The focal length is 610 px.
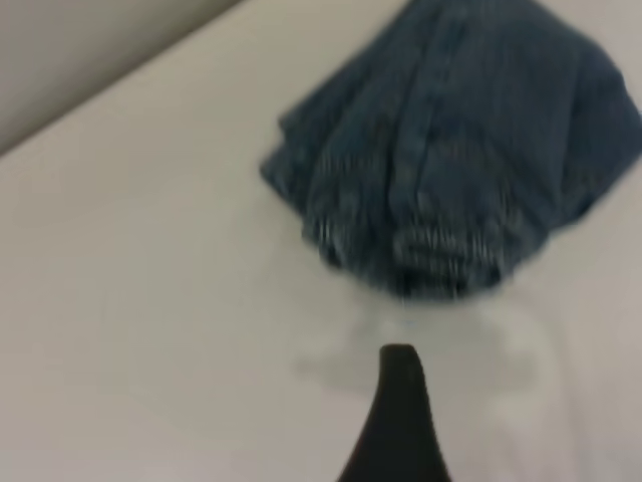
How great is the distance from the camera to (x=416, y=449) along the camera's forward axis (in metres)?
0.088

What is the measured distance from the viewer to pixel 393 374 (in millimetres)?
112

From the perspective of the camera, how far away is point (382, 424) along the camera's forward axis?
96mm
